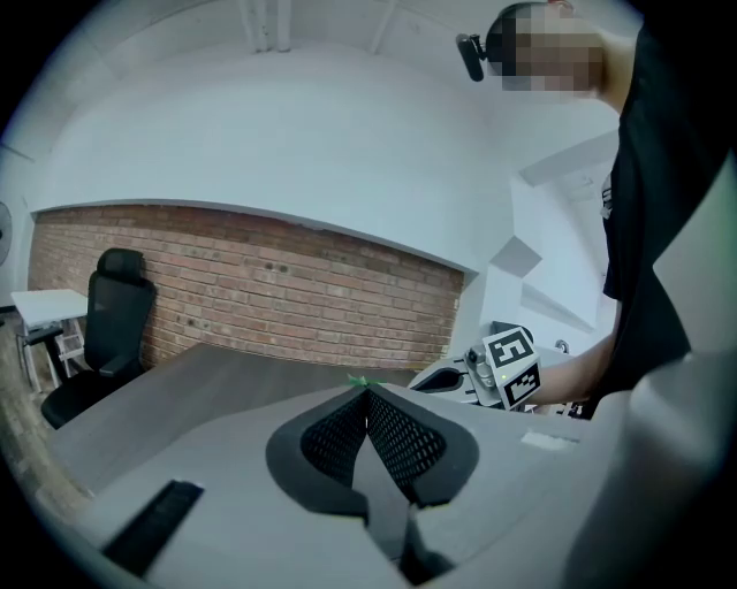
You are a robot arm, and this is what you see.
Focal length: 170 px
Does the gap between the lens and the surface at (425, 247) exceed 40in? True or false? False.
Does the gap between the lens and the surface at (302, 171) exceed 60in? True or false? False.
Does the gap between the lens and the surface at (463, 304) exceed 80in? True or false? False.
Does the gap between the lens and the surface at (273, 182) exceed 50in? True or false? False.
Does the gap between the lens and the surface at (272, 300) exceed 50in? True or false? False.
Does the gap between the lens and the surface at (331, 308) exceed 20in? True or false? True.
